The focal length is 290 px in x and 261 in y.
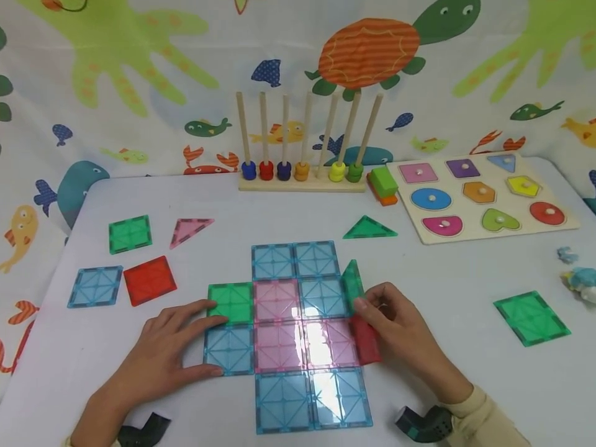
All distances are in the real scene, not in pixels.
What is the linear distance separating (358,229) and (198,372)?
1.208 ft

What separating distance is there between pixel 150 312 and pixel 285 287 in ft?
0.73

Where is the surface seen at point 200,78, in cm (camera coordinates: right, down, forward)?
(-14.9, -24.5, 43.3)

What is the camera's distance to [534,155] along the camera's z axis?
0.67 meters

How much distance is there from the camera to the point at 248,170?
1.934 feet

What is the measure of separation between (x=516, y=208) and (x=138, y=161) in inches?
29.62

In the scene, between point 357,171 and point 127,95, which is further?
point 357,171

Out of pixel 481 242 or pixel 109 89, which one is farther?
pixel 481 242

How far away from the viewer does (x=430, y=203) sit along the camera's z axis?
0.59 m

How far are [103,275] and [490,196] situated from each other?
74.5cm

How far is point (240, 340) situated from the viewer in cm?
43.6

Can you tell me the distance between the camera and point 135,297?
0.46m

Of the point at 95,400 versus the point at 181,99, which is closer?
the point at 95,400

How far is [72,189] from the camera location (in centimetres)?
55.3

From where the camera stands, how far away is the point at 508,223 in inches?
22.40

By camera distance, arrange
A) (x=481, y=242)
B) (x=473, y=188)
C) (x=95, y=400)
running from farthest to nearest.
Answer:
1. (x=473, y=188)
2. (x=481, y=242)
3. (x=95, y=400)

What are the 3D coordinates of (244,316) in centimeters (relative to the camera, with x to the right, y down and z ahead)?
(-8.5, 16.3, 45.4)

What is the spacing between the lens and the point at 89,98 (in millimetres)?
444

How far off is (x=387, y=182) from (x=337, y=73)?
0.24 metres

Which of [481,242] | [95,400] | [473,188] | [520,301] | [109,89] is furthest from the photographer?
[473,188]

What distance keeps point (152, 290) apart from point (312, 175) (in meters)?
0.39

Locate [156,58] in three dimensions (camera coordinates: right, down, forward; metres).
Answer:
(-0.201, -0.259, 0.398)

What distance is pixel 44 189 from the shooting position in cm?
48.9
